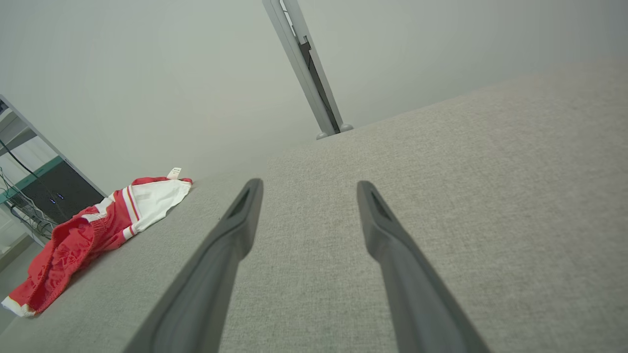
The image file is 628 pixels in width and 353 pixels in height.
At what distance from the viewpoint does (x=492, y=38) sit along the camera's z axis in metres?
0.541

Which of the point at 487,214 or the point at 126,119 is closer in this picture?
the point at 487,214

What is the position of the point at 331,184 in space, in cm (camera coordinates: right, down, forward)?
(2.3, 1.2, 29.5)

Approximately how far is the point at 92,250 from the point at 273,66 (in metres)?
0.554

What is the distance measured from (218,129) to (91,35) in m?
0.420

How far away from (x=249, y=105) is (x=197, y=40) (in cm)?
20.7

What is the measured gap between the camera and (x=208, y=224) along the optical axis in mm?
337

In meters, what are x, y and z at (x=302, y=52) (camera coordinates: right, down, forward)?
(-0.029, -0.320, 0.630)

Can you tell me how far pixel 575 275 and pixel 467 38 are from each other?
0.599 meters

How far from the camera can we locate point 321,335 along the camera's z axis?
0.546 feet

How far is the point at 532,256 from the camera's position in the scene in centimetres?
14.9

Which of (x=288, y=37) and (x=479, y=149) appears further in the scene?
(x=288, y=37)

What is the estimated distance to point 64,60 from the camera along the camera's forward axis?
69.5 centimetres

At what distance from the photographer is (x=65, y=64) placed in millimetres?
704

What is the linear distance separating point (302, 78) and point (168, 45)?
0.376 meters

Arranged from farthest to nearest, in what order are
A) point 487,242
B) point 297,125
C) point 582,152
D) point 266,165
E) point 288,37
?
1. point 297,125
2. point 288,37
3. point 266,165
4. point 582,152
5. point 487,242

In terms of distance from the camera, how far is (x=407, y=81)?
628 millimetres

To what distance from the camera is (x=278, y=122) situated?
2.425 ft

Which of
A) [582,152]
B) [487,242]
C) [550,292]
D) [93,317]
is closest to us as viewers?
[550,292]

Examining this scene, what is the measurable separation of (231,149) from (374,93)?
1.610 feet

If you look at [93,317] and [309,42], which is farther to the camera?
[309,42]

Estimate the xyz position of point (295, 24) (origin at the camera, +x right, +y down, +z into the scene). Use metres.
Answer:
(-0.044, -0.367, 0.587)

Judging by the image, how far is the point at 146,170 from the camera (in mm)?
926
